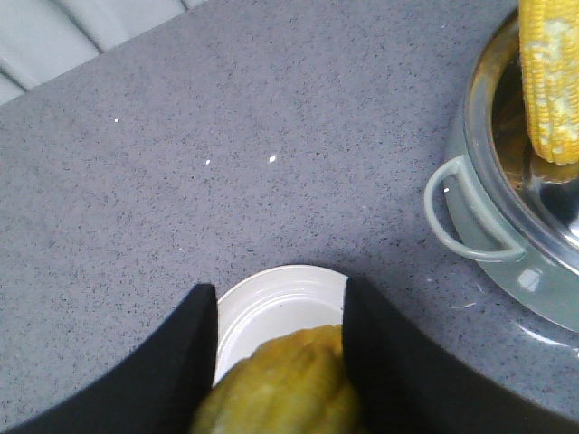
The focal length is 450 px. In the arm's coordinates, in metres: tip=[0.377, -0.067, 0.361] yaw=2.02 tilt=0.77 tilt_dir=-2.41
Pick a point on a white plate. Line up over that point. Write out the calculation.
White plate: at (282, 300)
Spot straight below the gripper: (298, 318)
Error right in the picture ≈ -0.066 m
Error up in the picture ≈ 0.040 m
Picture right, in the arm's axes = (cos(yaw), sin(yaw)) = (cos(2.02), sin(2.02)) = (-0.434, 0.901)
Picture up, in the arm's axes = (-sin(yaw), cos(yaw)) = (-0.901, -0.434)
Move = error right × picture right + error up × picture up = -0.066 × (-0.434, 0.901) + 0.040 × (-0.901, -0.434) = (-0.007, -0.077) m
New position = tip + move = (0.377, -0.067) + (-0.007, -0.077) = (0.370, -0.144) m
Distance to move = √((-0.007)² + (-0.077)²) = 0.077 m
Lined up before the move (within 0.02 m)? 0.077 ≥ 0.02, so no
